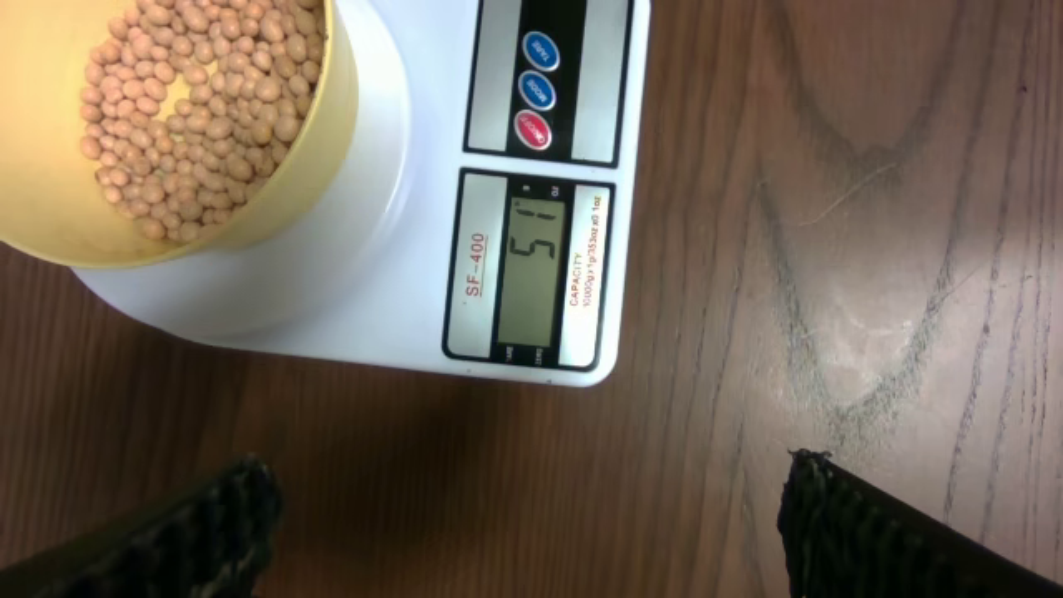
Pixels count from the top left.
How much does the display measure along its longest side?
5.2 cm

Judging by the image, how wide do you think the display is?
2.0 cm

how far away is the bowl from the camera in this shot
16.1 cm

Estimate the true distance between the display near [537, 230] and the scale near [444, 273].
3.7 cm

